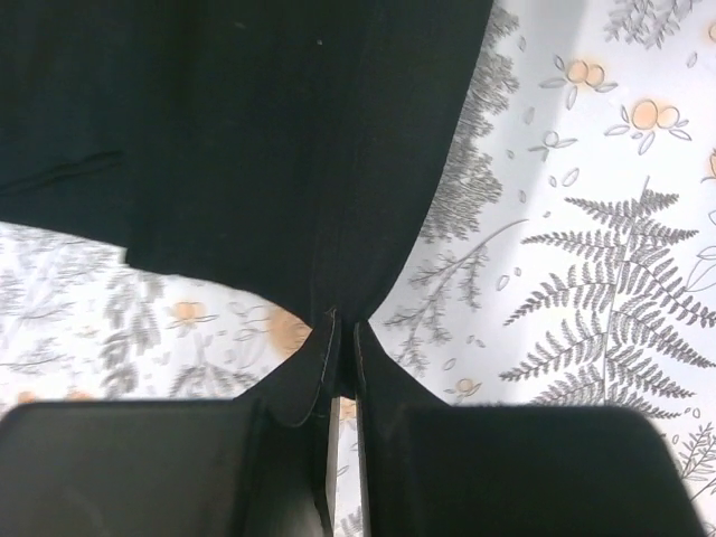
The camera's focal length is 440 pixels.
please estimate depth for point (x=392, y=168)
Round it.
8 inches
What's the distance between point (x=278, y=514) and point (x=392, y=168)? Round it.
7 inches
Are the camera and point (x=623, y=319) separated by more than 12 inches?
nope
